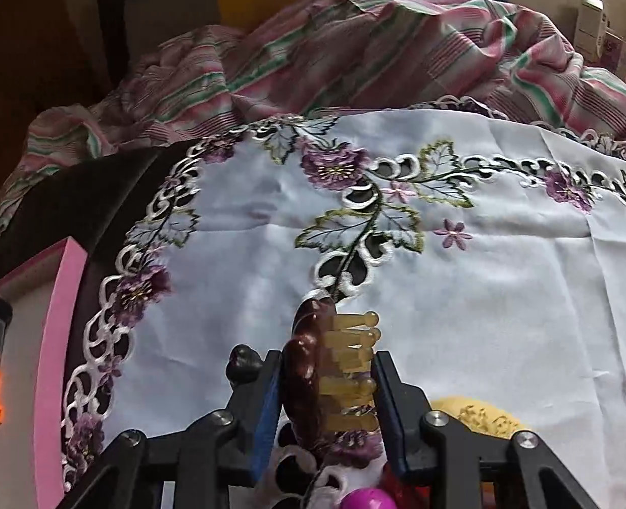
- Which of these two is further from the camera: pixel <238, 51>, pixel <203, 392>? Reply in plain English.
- Pixel <238, 51> sits farther back.
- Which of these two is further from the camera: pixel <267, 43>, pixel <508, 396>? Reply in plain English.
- Pixel <267, 43> sits farther back.
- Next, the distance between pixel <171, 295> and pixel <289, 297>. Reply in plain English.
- Close to 0.093 metres.
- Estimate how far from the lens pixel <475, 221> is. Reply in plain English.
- Estimated at 0.219 metres.
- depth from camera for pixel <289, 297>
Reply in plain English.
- Roughly 0.203 metres from the viewpoint.
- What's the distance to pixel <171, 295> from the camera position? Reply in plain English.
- Around 0.216 metres.
